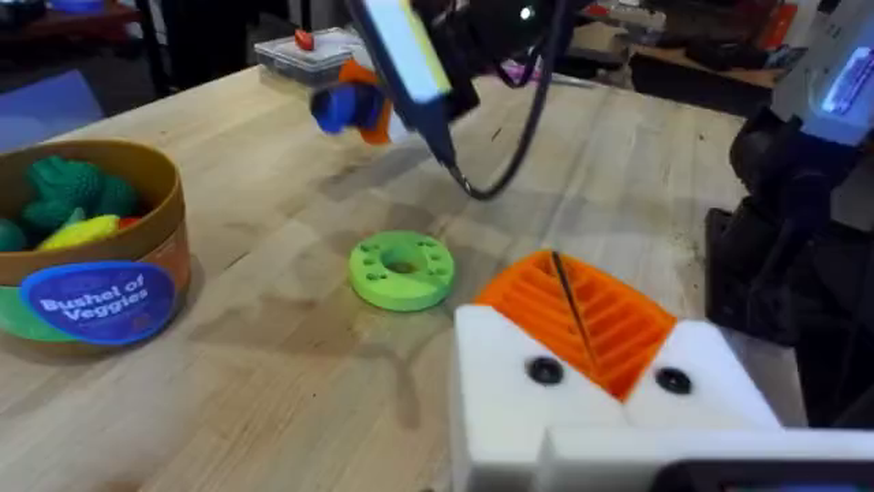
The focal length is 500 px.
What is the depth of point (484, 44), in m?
0.34
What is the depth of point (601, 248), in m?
0.50
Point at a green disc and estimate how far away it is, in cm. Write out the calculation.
Location: (402, 265)
Edge pixels: (350, 271), (454, 271)
Size in pixels = 454 - 350 = 104 px
True size ~ 8.5 cm
Distance = focal length * true size / size in pixels = 500 * 8.5 / 104 = 40.9 cm
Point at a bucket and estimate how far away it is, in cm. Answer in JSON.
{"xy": [92, 294], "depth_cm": 29.2}
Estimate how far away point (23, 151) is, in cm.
34.3
